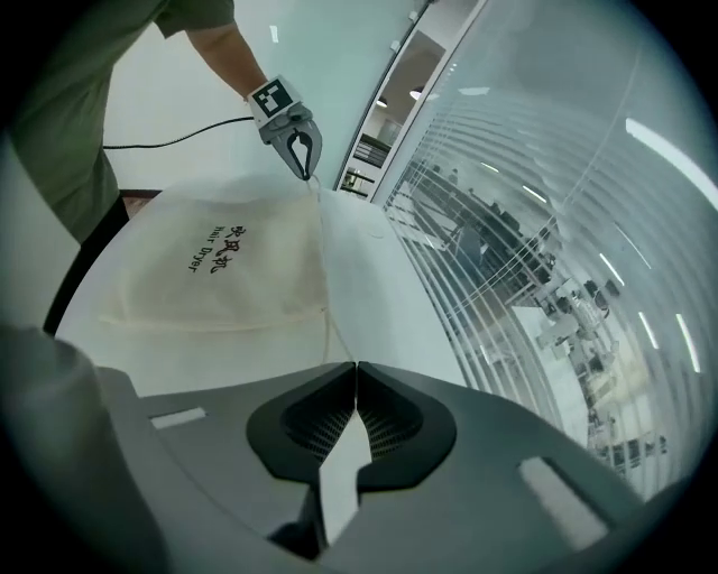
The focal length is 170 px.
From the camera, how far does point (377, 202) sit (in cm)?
62.5

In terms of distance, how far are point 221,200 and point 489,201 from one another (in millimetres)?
526

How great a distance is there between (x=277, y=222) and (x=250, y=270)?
126mm

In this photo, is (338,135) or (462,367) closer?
(462,367)

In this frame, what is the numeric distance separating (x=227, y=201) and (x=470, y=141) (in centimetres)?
55.7

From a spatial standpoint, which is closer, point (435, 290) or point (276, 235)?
point (276, 235)

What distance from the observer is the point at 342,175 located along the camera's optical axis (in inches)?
52.56

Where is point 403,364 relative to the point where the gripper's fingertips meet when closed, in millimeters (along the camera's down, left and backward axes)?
(59, -65, -105)

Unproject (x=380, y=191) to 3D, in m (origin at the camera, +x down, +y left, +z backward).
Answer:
(-0.350, -0.079, -0.604)

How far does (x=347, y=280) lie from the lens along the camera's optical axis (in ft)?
0.885

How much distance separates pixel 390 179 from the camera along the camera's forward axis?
1.850 ft

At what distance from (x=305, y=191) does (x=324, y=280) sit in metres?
0.313

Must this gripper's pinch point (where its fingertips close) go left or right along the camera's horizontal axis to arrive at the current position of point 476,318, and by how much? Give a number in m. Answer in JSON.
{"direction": "right", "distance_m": 0.203}

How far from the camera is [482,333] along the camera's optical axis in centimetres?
23.6

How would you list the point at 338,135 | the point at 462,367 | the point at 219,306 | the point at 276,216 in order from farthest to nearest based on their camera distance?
the point at 338,135 > the point at 276,216 > the point at 462,367 > the point at 219,306

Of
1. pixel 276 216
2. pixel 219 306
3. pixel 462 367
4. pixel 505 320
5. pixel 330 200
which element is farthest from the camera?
pixel 330 200

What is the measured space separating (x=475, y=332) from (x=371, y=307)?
0.181m

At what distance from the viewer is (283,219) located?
0.301 meters

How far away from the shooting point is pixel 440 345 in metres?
0.261

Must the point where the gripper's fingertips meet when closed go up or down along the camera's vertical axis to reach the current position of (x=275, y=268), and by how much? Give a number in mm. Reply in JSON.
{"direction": "up", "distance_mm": 72}

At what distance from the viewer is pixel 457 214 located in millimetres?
320

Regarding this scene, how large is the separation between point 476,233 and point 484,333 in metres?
0.181

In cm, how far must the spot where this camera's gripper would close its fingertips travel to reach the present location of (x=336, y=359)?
8.8

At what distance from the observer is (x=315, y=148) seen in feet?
0.900

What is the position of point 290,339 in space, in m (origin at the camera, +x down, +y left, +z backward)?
(0.065, 0.080, -0.178)

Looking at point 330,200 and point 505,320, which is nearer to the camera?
point 505,320

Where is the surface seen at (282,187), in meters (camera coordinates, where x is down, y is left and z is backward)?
(-0.244, 0.202, -0.383)
